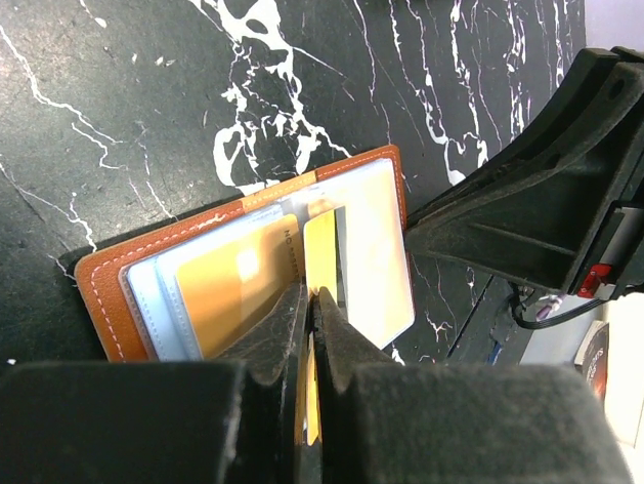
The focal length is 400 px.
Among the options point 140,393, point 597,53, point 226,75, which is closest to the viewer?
point 140,393

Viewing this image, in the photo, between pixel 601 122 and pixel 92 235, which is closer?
pixel 92 235

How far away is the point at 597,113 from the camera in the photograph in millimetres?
156

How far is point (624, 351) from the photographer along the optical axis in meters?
0.74

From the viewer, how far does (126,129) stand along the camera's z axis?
0.12 metres

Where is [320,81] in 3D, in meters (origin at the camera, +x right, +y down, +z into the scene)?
(0.000, -0.069, 0.173)

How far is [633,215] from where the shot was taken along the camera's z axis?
0.17 m

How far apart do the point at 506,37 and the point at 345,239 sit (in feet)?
0.82

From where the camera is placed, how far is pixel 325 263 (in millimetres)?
163

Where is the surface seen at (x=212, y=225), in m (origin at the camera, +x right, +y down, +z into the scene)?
(-0.037, -0.006, 0.135)

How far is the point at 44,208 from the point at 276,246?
0.07 metres

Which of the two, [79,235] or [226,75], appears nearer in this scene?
[79,235]

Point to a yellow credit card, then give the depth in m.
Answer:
(320,252), 0.159 m

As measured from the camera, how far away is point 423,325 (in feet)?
0.85

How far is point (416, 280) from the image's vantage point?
24.7 cm

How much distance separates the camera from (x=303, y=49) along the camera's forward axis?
0.539 feet

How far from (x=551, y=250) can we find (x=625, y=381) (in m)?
0.76

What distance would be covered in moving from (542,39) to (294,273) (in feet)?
1.22

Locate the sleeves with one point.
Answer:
(225,288)
